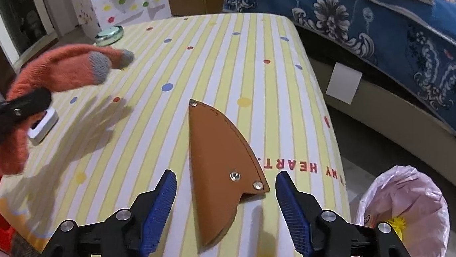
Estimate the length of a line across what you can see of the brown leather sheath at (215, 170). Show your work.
Real size ≈ 5.5 cm
Endpoints: (190, 174), (259, 164)
Size in the image = sqrt((259 - 190)^2 + (174 - 164)^2) = 70 px
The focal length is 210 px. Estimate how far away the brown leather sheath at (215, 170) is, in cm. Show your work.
Depth = focal length * real size / size in the image = 210 * 5.5 / 70 = 16.5 cm
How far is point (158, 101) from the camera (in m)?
0.228
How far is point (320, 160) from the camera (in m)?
0.171
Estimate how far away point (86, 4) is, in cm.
107.6
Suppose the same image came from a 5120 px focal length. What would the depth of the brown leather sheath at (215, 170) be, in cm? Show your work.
Depth = focal length * real size / size in the image = 5120 * 5.5 / 70 = 402.3 cm
